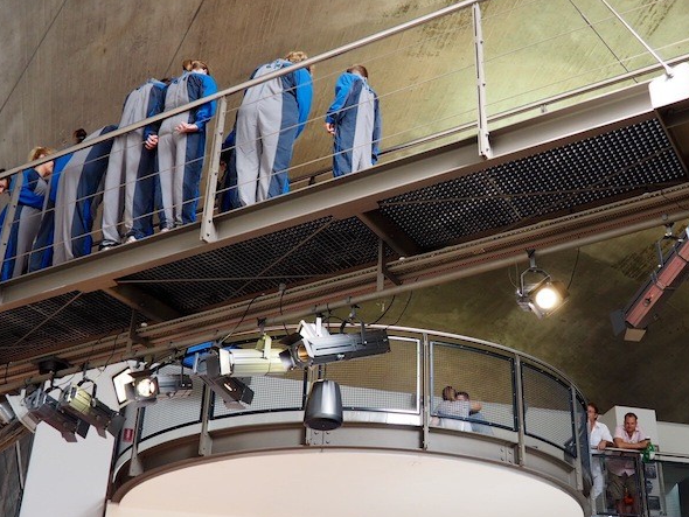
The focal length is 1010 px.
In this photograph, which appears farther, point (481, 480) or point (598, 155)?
point (481, 480)

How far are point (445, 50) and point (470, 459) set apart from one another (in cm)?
573

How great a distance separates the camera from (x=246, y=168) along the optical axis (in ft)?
24.6

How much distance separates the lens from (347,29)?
12.0 m

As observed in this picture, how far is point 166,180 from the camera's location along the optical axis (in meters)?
7.88

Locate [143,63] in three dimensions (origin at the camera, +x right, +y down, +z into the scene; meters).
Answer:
(-2.26, -2.21, 11.65)

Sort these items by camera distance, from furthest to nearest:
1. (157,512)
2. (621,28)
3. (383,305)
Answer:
(383,305) → (621,28) → (157,512)

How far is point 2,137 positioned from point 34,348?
295cm

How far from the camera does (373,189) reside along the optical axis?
22.0 ft

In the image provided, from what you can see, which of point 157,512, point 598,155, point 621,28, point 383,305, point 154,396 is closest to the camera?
point 598,155

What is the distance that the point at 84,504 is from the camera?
13.0 m

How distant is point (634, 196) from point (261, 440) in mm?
4071

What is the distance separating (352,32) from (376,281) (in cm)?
542

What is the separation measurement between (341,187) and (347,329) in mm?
1633

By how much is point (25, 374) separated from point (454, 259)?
4.14 metres

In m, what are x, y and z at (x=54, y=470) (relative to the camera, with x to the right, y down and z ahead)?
(-3.60, 2.65, 13.01)

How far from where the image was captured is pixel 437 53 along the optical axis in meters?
12.6

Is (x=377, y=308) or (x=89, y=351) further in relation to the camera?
(x=377, y=308)

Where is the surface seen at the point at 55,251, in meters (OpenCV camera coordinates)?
(-2.32, -0.06, 8.39)

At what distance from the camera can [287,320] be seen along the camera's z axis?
323 inches

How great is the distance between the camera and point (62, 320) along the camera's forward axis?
28.9ft

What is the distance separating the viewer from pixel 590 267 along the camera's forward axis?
15.6m

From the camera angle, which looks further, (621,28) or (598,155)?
(621,28)
